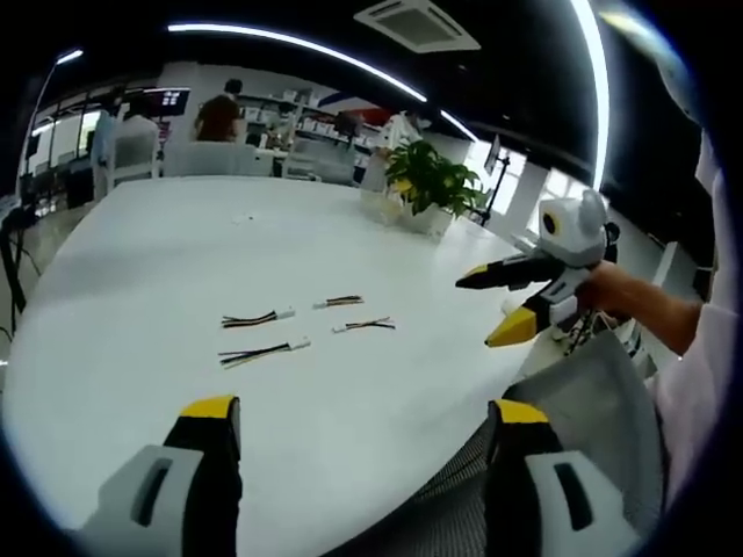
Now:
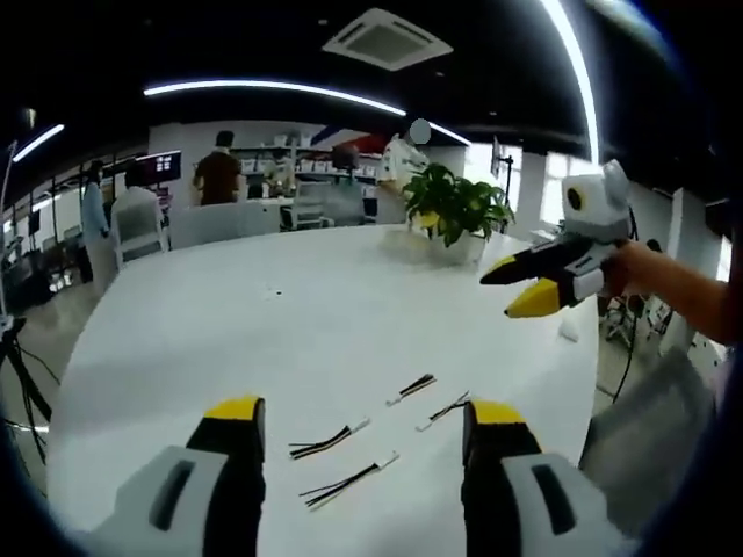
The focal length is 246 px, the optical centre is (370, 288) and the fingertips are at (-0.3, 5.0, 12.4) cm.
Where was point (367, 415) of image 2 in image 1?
[293, 307]
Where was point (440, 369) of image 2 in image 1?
[370, 296]
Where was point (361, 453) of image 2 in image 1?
[279, 334]
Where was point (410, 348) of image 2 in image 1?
[349, 275]
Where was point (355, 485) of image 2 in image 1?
[267, 356]
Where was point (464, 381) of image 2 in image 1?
[389, 309]
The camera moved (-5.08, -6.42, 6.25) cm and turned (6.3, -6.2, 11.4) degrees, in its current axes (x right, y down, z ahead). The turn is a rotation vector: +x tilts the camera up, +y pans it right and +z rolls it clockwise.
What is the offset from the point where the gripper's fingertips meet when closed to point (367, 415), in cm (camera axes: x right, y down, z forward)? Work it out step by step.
Same point in image 1: (293, 307)
Lens distortion: too large to triangulate
Estimated depth ≈ 24.9 cm
Right of the camera ≈ -0.2 cm
Down from the camera ≈ 14.1 cm
Offset = (right, down, depth) - fingertips = (-0.2, 14.1, 24.9) - (-0.3, 5.0, 12.4) = (0.1, 9.1, 12.5) cm
Is that point where the fingertips would close? no
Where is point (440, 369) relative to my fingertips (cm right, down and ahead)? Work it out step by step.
Same point in image 1: (370, 296)
Lens distortion: too large to triangulate
Estimated depth ≈ 32.8 cm
Right of the camera ≈ 10.1 cm
Down from the camera ≈ 11.6 cm
Offset = (right, down, depth) - fingertips = (10.1, 11.6, 32.8) - (-0.3, 5.0, 12.4) = (10.4, 6.6, 20.4) cm
Is that point where the fingertips would close? no
